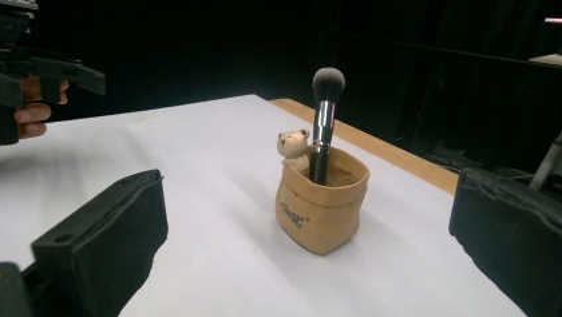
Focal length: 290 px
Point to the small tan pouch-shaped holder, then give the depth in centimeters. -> 321,205, 24.2 centimetres
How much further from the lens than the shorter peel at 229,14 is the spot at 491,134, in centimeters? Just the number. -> Not visible.
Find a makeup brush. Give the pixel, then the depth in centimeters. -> 325,119, 27.9 centimetres
